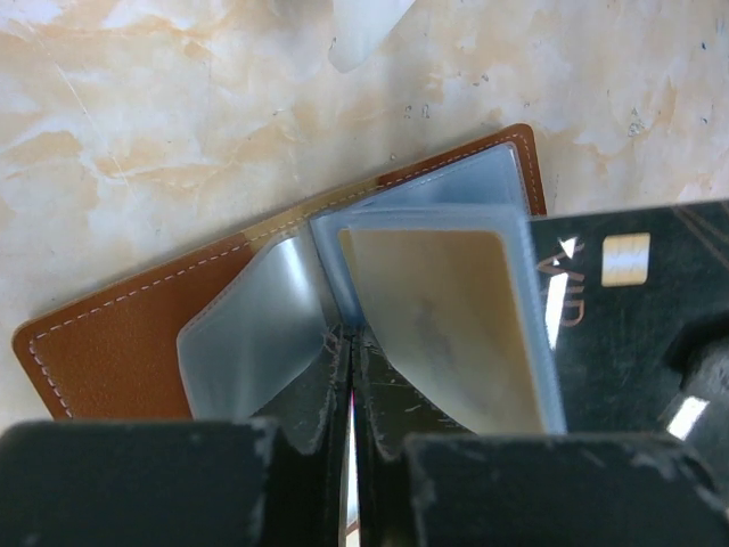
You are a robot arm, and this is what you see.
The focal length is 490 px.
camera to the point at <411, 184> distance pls roughly 5.6 in
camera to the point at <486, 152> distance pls roughly 5.9 in
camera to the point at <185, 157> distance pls roughly 4.8 in
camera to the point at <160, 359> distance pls roughly 4.8 in
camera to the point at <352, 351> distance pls roughly 4.7 in
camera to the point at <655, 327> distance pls roughly 4.1 in
